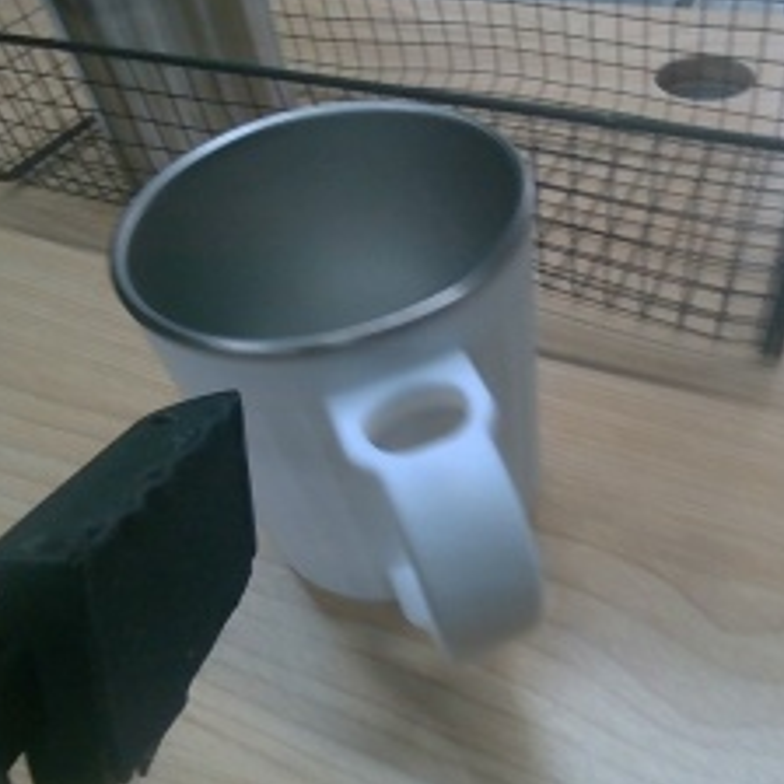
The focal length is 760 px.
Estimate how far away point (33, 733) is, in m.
0.063
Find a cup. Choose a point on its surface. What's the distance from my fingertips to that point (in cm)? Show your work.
Where the fingertips would meet: at (555, 428), depth: about 11.2 cm
Cup: at (323, 243), depth: about 20.3 cm
Forward = object depth - fingertip depth = 20.3 - 11.2 = 9.1 cm
Right of the fingertips: about -5.5 cm
Down from the fingertips: about -4.4 cm
Straight-line distance = sqrt(forward^2 + right^2 + down^2) = sqrt(9.1^2 + (-5.5)^2 + (-4.4)^2) = 11.5 cm
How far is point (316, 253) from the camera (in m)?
0.203
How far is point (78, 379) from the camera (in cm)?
27.6
